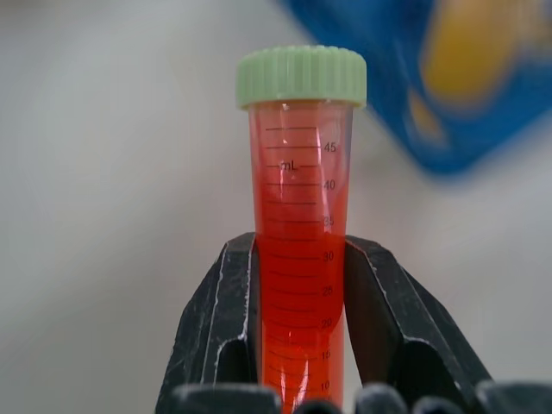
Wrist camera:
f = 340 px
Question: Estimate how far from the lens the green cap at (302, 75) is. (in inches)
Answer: It's roughly 3 in from the lens.

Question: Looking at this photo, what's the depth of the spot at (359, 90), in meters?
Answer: Estimated at 0.08 m.

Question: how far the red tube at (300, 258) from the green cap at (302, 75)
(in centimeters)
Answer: 4 cm or so.

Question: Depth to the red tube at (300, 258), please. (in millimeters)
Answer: Its depth is about 85 mm.

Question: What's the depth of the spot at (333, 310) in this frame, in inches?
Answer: Somewhere near 4 in.

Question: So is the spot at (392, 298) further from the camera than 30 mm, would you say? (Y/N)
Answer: Y

